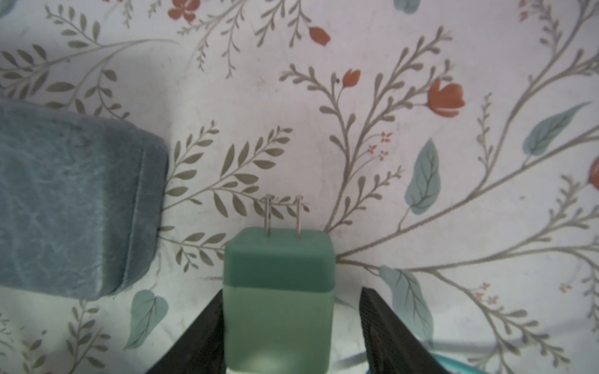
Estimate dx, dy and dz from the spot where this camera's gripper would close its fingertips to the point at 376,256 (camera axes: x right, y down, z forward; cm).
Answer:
(3.6, -1.9, 0.2)

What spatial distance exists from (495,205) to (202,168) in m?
0.136

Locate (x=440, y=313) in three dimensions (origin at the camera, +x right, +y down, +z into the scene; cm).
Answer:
(6.6, 5.6, 9.6)

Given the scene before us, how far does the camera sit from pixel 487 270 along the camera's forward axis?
95 mm

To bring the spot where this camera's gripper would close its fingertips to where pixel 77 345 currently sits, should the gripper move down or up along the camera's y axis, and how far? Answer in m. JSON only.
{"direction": "down", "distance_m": 0.027}

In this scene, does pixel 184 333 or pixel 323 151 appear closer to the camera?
pixel 184 333

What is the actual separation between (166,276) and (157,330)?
0.085 ft

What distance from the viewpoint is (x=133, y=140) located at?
0.263 feet

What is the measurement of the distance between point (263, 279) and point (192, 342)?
27mm

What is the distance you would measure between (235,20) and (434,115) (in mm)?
101

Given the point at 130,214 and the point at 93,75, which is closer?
the point at 130,214

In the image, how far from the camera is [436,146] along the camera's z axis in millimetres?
94

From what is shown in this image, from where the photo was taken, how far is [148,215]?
0.092 m

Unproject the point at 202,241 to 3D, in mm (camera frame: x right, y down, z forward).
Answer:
(-46, 27, 102)

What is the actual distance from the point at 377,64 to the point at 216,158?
0.085 m

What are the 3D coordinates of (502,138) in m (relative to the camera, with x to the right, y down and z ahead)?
(0.091, -0.018, 0.093)

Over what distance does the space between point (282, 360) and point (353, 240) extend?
2.05 inches

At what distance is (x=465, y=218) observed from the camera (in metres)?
0.095

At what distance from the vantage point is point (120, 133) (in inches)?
3.00

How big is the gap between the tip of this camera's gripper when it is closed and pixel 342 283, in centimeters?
2.2

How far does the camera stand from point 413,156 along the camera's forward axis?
0.312 ft

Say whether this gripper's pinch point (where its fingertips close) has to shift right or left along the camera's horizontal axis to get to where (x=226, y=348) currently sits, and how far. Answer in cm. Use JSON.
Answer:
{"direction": "left", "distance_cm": 2.6}

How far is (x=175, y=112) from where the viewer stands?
0.332 ft

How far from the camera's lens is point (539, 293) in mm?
93
